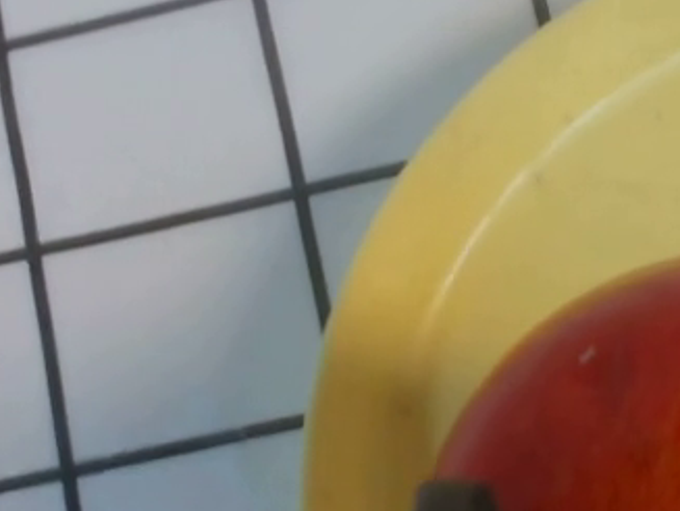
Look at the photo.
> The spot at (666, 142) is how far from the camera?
0.22 metres
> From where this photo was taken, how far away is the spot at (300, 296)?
0.23 metres
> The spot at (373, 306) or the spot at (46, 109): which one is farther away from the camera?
The spot at (46, 109)
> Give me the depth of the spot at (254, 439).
0.22 metres
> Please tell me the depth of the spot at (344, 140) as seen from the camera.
0.23 metres
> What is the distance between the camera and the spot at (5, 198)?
0.24 metres
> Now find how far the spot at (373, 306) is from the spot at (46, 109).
0.08 metres
